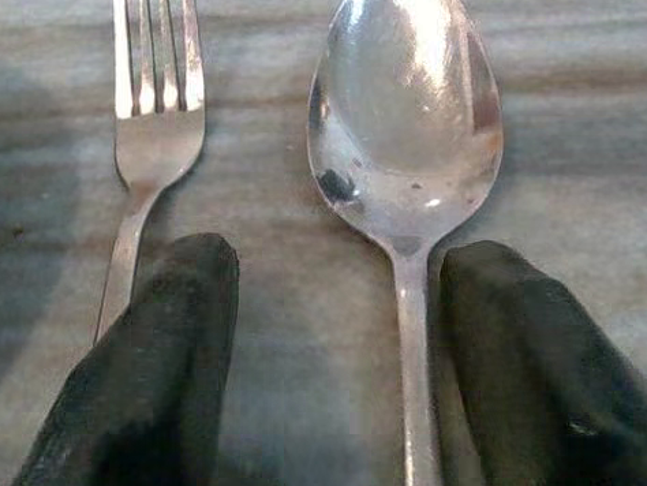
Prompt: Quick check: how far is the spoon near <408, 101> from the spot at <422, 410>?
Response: 6.4cm

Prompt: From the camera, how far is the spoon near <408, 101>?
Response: Roughly 11.9cm.

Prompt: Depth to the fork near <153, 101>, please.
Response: About 12.9cm from the camera.

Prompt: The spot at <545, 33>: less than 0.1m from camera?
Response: no

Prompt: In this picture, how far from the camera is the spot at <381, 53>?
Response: It's roughly 12.1cm from the lens.

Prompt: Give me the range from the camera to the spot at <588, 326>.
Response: Looks like 7.6cm.

